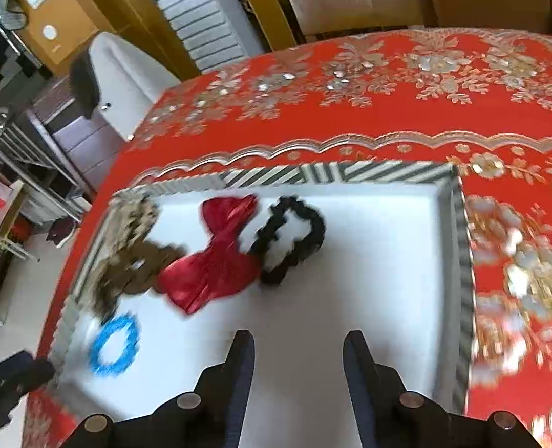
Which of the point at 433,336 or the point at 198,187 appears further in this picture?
the point at 198,187

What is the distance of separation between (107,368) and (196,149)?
26.1 centimetres

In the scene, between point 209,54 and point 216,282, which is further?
point 209,54

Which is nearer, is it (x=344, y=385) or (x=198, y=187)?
(x=344, y=385)

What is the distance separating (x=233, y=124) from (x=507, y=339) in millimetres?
347

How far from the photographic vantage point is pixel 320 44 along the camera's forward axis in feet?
1.39

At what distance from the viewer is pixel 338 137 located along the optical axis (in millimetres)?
284

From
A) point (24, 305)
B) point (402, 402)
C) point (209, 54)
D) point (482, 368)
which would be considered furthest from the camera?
point (24, 305)

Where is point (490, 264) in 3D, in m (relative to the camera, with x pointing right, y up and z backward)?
(0.138, -0.023, -0.169)

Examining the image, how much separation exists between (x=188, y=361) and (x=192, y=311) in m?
0.04

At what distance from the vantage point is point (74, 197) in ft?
6.21

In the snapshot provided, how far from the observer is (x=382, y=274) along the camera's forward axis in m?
0.19

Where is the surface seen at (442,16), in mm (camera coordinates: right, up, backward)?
(370, 502, -544)

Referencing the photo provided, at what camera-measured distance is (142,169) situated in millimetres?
399

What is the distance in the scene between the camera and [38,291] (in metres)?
1.82

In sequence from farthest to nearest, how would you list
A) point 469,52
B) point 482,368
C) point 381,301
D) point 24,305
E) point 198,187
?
1. point 24,305
2. point 469,52
3. point 198,187
4. point 381,301
5. point 482,368

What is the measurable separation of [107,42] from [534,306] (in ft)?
2.98

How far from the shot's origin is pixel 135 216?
293 mm

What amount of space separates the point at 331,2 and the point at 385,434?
2.962ft

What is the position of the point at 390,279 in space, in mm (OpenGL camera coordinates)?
(72, -34, -188)

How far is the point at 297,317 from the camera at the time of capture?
19.8 centimetres

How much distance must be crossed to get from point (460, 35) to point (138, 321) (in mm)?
525

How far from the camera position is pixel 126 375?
223 mm
